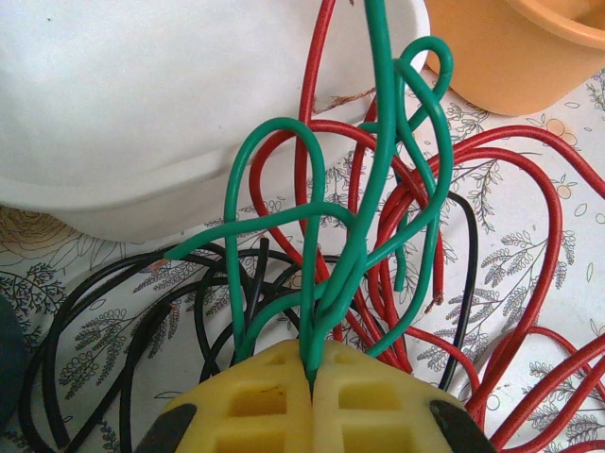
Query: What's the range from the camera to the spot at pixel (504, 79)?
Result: 17.6 centimeters
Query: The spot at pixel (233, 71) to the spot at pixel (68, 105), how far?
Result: 7.8 centimeters
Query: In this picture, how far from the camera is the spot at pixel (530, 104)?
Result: 18.8 centimeters
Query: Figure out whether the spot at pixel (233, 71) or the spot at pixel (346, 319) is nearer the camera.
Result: The spot at pixel (346, 319)
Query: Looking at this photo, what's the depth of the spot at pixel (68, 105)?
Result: 16.6 centimeters
